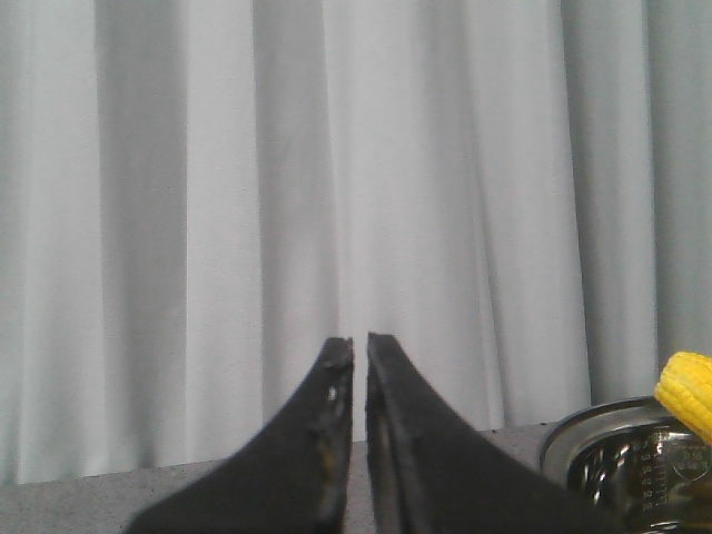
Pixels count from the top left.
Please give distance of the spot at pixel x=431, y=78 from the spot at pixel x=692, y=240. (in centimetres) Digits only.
40.6
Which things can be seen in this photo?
A pale curtain, a grey surface, a dark shiny rounded container, a bumpy yellow object and blurry dark gripper fingers are in view.
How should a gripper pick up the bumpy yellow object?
Close the fingers gently around its sides and lift it clear of the rim before moving away.
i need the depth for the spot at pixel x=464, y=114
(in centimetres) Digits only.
65.3
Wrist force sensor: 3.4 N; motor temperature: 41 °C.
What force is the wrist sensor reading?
The wrist force sensor reads 3.4 N.
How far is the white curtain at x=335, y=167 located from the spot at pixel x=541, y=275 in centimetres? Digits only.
28.4
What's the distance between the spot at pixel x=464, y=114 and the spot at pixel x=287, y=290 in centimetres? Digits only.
29.8
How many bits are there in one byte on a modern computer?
Eight bits
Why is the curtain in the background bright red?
It isn't red; the curtain is a pale grey or white.
